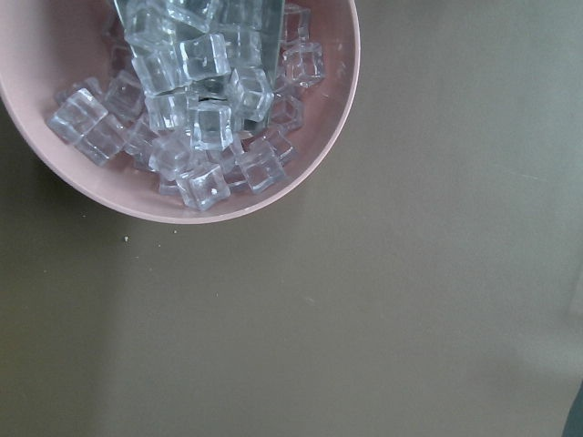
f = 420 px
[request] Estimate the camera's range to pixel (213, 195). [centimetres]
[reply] 26.1 centimetres
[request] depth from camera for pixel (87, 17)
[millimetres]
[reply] 279 millimetres
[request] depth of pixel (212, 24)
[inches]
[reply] 9.4 inches
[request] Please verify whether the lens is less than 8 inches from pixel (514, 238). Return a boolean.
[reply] false
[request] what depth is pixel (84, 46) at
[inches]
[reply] 11.1 inches
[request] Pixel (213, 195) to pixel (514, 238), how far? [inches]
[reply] 11.0 inches
